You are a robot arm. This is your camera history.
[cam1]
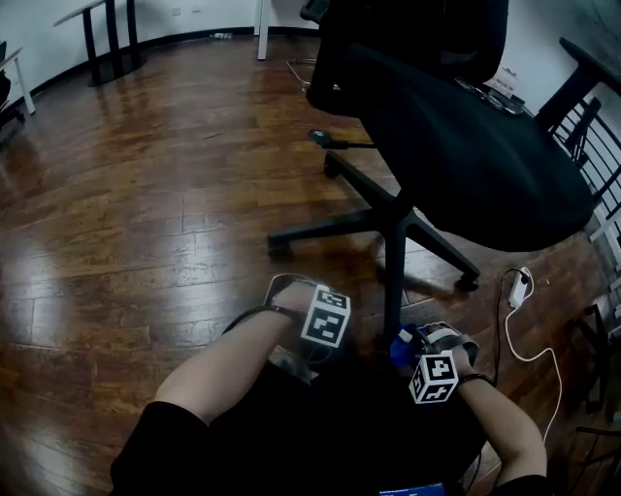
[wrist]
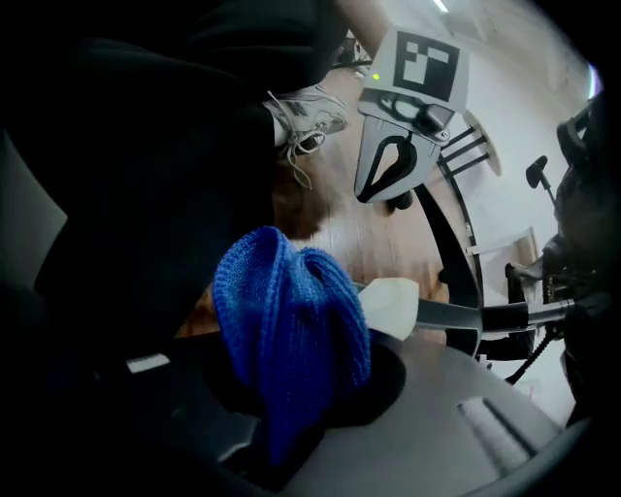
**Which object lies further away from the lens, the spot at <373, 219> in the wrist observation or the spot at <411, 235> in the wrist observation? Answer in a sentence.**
The more distant is the spot at <411, 235> in the wrist observation.

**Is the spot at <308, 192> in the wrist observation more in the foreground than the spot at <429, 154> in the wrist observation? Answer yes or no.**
no

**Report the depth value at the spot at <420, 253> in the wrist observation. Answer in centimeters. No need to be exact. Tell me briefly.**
Somewhere near 40 cm.

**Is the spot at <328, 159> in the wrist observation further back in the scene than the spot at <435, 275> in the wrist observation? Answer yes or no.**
no

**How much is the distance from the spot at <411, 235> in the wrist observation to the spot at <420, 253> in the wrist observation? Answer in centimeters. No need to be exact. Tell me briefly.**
Straight line: 7 cm.

